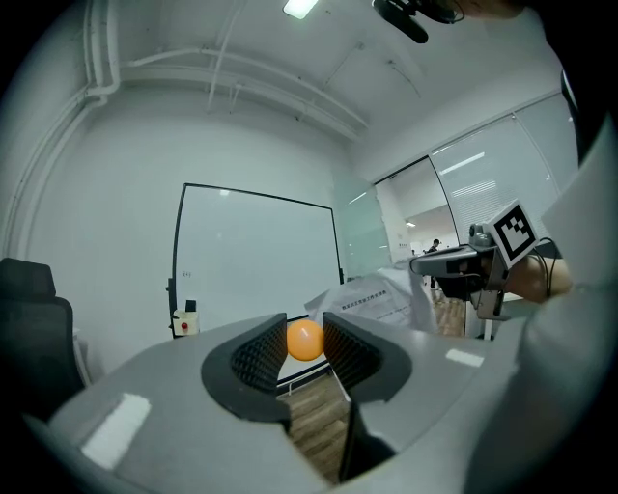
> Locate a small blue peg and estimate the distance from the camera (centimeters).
This photo doesn't show any small blue peg.
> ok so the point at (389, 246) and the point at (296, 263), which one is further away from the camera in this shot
The point at (389, 246), it's more distant.
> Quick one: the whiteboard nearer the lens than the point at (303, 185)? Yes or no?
yes
